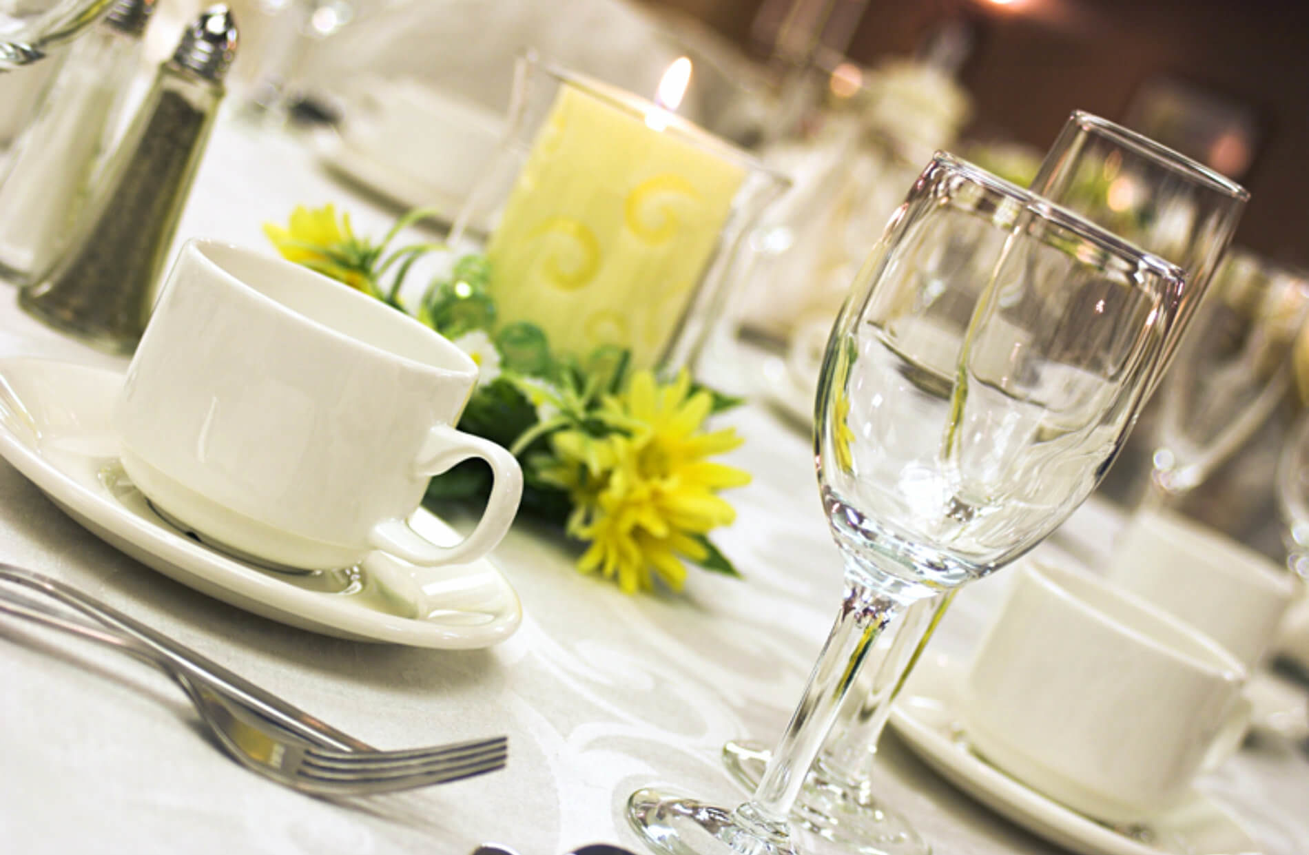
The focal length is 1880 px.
Compute the real length of the white ceramic cup seen at (296, 418).
approximately 0.096 metres

Please work out how wide the glass candle holder is.
approximately 0.096 metres

which is deeper the glass candle holder or the white ceramic cup seen at (296, 418)
the glass candle holder

How far apart, point to point, are the white ceramic cup seen at (296, 418) and the glass candle holder seen at (613, 216)?
approximately 0.193 metres

